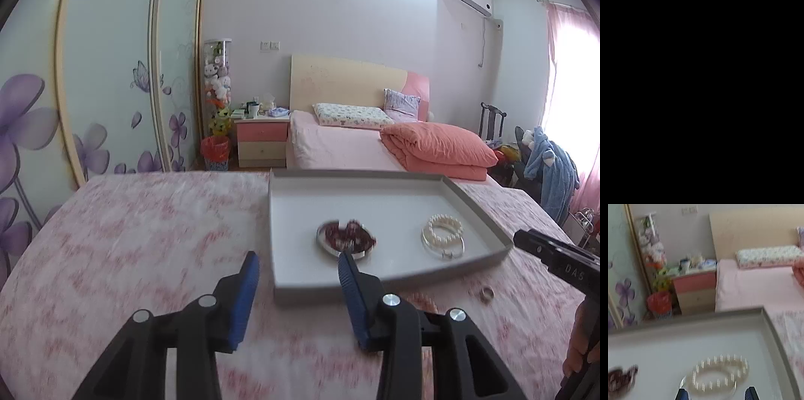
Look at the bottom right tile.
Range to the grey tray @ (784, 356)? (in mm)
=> 211 mm
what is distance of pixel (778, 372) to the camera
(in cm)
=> 22 cm
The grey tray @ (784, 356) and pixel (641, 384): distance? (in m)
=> 0.20 m
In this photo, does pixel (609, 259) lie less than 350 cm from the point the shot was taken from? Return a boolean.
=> true
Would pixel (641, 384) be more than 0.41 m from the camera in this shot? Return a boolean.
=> false
